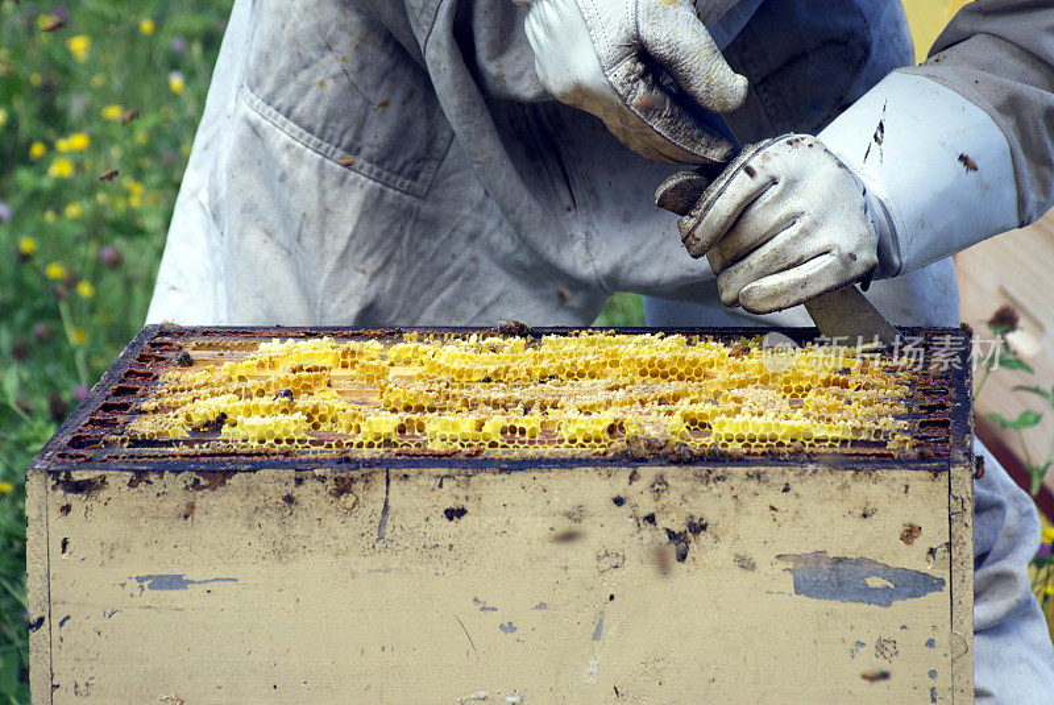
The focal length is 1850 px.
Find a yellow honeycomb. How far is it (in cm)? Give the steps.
Pixel: (528, 394)
Opposite edges: (138, 410), (908, 389)
Apparent span = sqrt((908 - 138)^2 + (410 - 389)^2) = 770 px
True span ≈ 42.8 cm
Distance from the camera = focal length * true span / apparent span = 1850 * 42.8 / 770 = 102.8 cm
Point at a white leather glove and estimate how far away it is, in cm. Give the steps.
Pixel: (851, 197)
Opposite edges: (688, 249), (1007, 146)
Apparent span = sqrt((1007 - 688)^2 + (249 - 146)^2) = 335 px
True span ≈ 19.6 cm
Distance from the camera = focal length * true span / apparent span = 1850 * 19.6 / 335 = 108.2 cm
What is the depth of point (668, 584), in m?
0.944
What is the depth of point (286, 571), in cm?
95.0
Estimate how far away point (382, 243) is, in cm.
127.7
